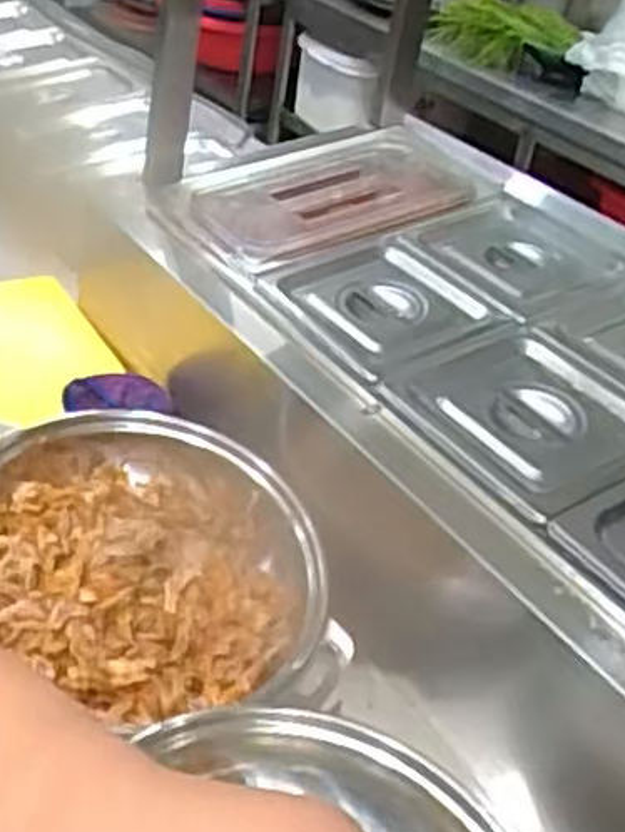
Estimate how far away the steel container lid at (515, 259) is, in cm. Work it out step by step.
Opposite edges: (399, 242), (605, 277)
True size: about 19.8 cm
Size in pixels = sqrt((605 - 399)^2 + (277 - 242)^2) = 209 px
Focal length: about 1050 px
Distance = focal length * true size / size in pixels = 1050 * 19.8 / 209 = 99.5 cm
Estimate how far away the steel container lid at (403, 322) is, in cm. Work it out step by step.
Opposite edges: (273, 288), (503, 322)
True size: about 20.4 cm
Size in pixels = sqrt((503 - 273)^2 + (322 - 288)^2) = 232 px
Distance = focal length * true size / size in pixels = 1050 * 20.4 / 232 = 92.3 cm
